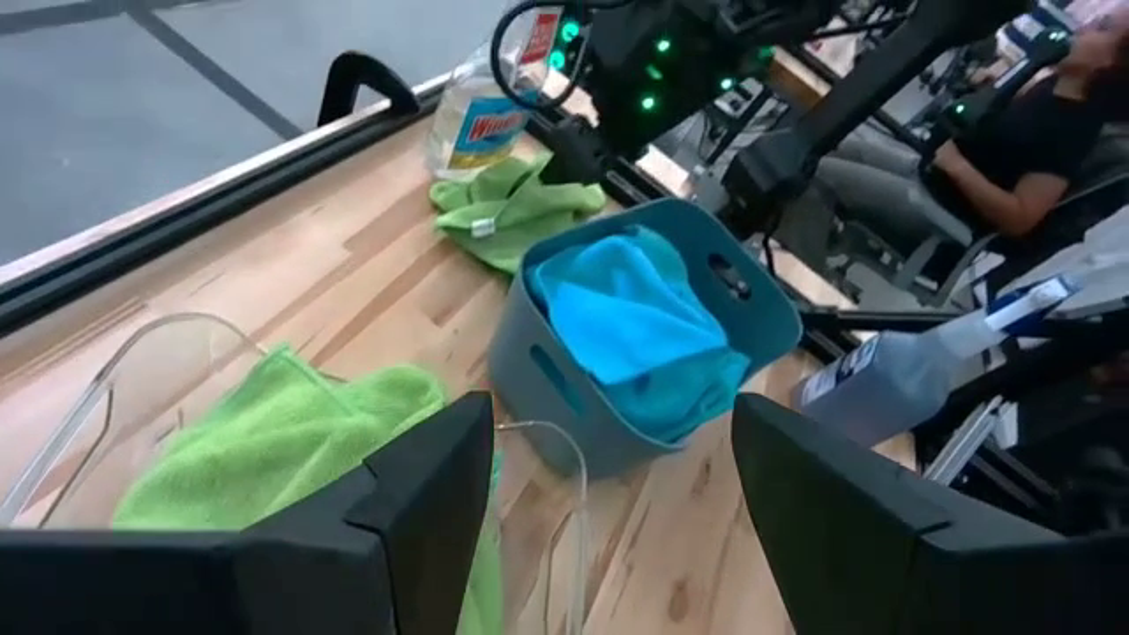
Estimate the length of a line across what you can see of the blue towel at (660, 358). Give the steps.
True span ≈ 17.3 cm
Endpoints: (586, 245), (702, 422)
Span in the image = √((702 - 586)² + (422 - 245)²) = 212 px
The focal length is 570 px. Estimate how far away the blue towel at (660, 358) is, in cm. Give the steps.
Depth = focal length × true span / span in the image = 570 × 17.3 / 212 = 46.5 cm
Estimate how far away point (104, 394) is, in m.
0.36
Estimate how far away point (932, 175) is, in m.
1.96
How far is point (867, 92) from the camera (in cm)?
57.1
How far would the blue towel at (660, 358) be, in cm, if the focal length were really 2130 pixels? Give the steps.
Depth = focal length × true span / span in the image = 2130 × 17.3 / 212 = 173.8 cm
